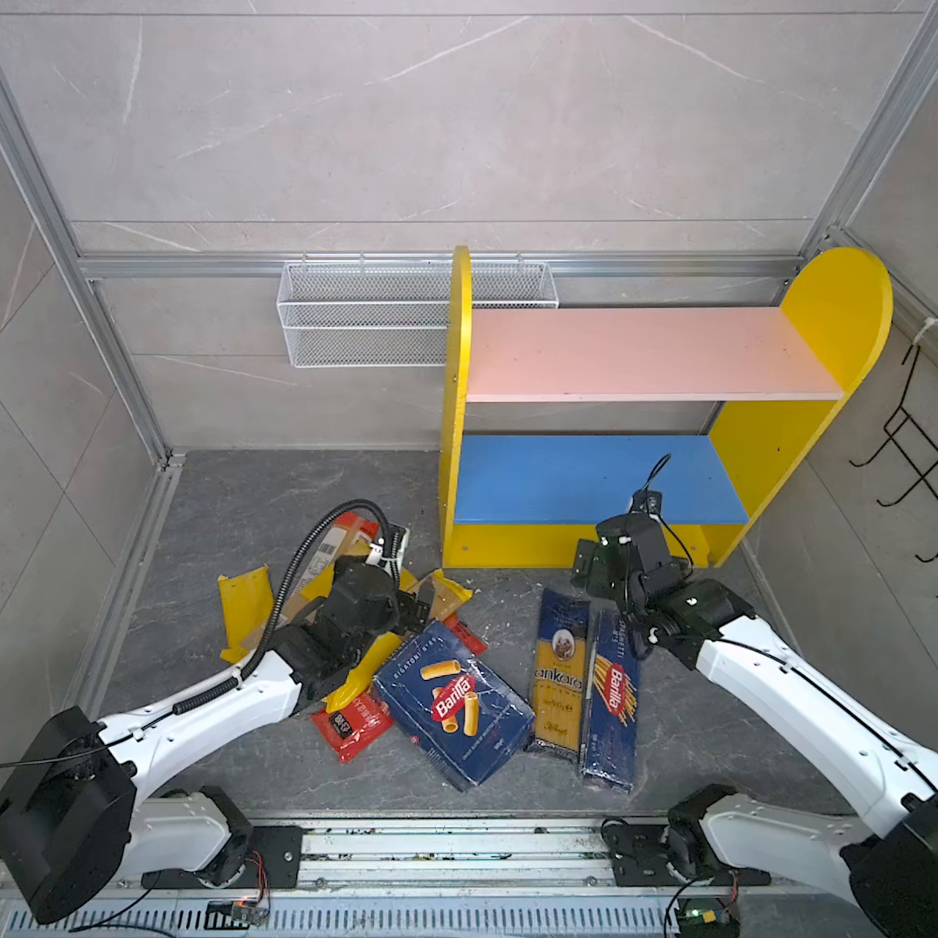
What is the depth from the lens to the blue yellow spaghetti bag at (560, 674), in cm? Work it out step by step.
Physical span ≈ 26.7 cm
Edge pixels: (557, 755), (562, 592)
Apparent span = √((562 - 557)² + (755 - 592)²) = 163 px
Focal length ≈ 570 px
Distance = focal length × physical span / apparent span = 570 × 26.7 / 163 = 93.4 cm
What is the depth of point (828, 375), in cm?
75.5
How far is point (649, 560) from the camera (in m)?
0.60
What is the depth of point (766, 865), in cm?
57.4
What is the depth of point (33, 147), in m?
0.81
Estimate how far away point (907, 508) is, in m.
0.78
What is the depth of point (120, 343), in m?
1.06
